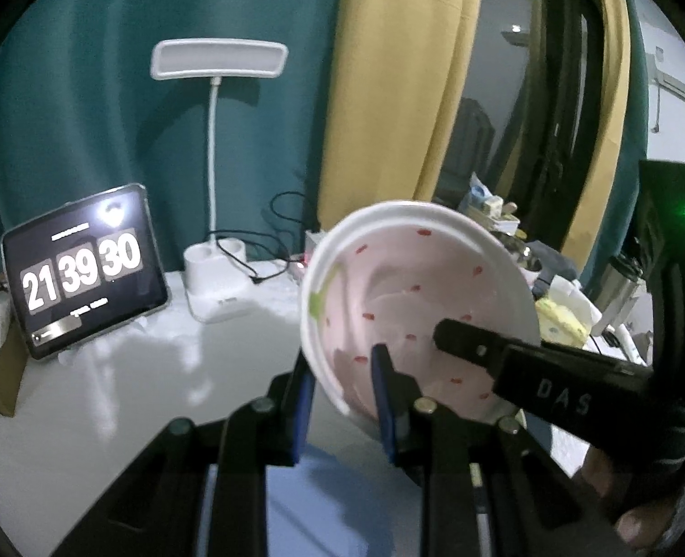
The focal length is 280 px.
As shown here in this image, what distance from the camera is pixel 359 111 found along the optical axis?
1.166 feet

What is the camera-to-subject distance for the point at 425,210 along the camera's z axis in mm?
148

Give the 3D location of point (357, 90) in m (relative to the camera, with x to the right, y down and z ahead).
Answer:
(0.021, -0.268, 0.334)

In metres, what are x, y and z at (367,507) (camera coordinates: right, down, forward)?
(0.020, 0.176, 0.161)

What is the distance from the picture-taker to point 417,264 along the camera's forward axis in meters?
0.165

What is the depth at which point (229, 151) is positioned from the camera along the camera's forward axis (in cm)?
33.1

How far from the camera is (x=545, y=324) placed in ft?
1.218

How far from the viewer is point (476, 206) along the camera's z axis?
1.743 feet

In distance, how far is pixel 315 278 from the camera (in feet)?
0.392

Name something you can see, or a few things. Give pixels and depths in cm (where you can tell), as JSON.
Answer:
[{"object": "white desk lamp", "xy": [216, 281], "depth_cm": 36.5}, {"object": "pink bowl", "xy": [417, 308], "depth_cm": 17.2}, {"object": "tablet", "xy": [84, 276]}]

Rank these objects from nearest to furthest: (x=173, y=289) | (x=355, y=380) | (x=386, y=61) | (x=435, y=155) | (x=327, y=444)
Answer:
1. (x=355, y=380)
2. (x=327, y=444)
3. (x=386, y=61)
4. (x=173, y=289)
5. (x=435, y=155)

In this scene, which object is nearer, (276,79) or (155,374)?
(155,374)

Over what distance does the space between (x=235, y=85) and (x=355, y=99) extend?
0.170 meters

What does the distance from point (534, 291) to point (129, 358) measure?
0.667 metres

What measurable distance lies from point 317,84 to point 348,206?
210mm

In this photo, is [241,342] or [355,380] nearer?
[355,380]

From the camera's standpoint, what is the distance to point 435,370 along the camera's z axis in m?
0.155

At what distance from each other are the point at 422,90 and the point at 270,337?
425 millimetres
